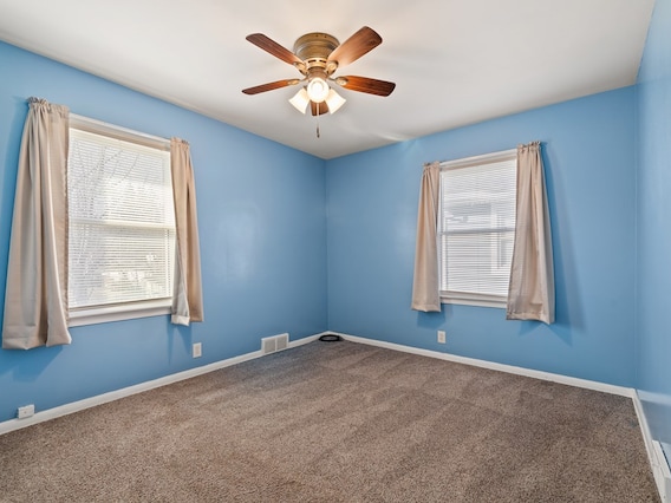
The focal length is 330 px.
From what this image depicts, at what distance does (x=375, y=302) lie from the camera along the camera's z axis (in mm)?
4482

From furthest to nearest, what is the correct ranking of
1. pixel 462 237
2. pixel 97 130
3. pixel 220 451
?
1. pixel 462 237
2. pixel 97 130
3. pixel 220 451

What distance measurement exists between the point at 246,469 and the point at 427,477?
1015 mm

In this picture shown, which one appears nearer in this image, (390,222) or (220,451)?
(220,451)

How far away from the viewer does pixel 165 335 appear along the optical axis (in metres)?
3.04

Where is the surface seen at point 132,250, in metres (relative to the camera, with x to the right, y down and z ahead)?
(-1.81, -0.01, 2.85)

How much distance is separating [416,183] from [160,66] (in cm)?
293

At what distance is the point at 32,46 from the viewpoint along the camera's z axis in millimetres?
2227

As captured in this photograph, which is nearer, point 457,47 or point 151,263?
point 457,47

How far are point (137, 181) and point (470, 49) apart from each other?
2.91 meters

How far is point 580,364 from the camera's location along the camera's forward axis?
3109 mm

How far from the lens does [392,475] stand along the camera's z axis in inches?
72.4

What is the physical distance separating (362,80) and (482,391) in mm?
2768

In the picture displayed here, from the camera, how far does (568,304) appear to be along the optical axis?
317cm

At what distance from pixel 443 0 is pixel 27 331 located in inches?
134

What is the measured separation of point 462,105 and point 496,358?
8.60ft

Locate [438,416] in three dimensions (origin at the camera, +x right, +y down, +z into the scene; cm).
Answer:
(78, 125, 253)

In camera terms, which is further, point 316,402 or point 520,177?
point 520,177

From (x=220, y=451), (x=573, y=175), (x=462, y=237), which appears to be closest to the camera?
(x=220, y=451)

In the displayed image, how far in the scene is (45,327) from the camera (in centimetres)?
225

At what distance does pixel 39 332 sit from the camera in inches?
87.1

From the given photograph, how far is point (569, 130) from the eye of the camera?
125 inches

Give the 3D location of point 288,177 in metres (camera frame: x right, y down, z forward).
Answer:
(-0.64, -0.99, 4.40)
